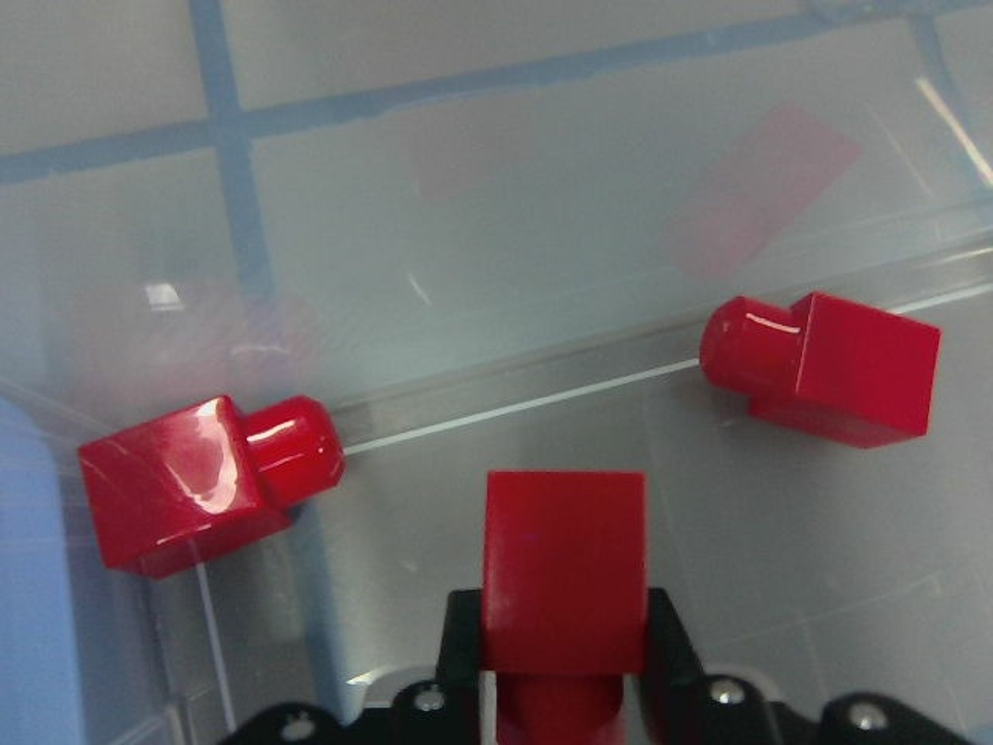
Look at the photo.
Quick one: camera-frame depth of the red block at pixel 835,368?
around 18.9 cm
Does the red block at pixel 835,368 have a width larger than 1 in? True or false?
true
